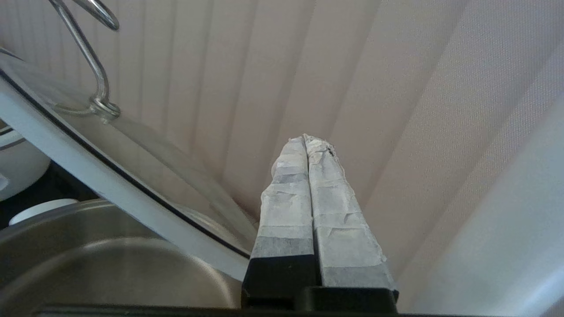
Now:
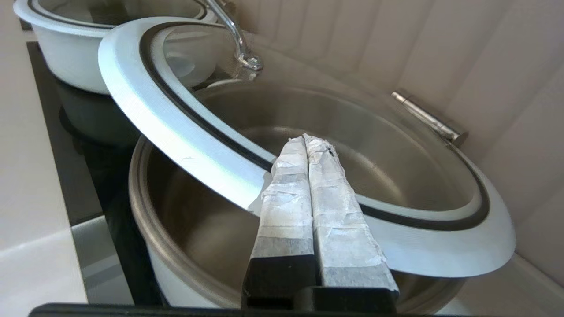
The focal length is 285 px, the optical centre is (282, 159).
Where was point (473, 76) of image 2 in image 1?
[267, 185]
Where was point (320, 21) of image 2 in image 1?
[154, 125]
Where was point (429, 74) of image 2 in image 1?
[239, 180]
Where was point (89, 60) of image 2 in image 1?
out of view
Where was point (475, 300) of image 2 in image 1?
out of view
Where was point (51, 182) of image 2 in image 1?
out of view
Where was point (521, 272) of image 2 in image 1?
out of view
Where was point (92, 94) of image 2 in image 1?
out of view
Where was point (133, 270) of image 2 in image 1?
out of view
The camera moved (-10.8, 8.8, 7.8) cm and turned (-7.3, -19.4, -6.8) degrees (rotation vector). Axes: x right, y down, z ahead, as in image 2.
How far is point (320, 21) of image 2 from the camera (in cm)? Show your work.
Match in image 1: (154, 125)
Lens distortion: small
Corrected for the turn = (154, 125) rotated by (7.3, 19.4, 6.8) degrees = (263, 83)
Parallax in y = 83 - 21 = 62 px
Pixels from centre = 83 - 159 = -76 px
Depth = (focal length * move down - pixels from centre * move ahead) / parallax = (285 * 8.8 - (-76) * 7.8) / 62 = (2508 - (-592.8)) / 62 = 3100.8 / 62 = 50.0 cm
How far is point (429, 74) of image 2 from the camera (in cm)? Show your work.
Match in image 1: (239, 180)
Lens distortion: small
Corrected for the turn = (239, 180) rotated by (7.3, 19.4, 6.8) degrees = (336, 144)
Parallax in x = 336 - 429 = -93 px
Pixels from centre = 336 - 282 = 54 px
Depth = (focal length * move right - pixels from centre * move ahead) / parallax = (285 * (-10.8) - 54 * 7.8) / (-93) = (-3078 - 421.2) / (-93) = -3499.2 / (-93) = 37.6 cm
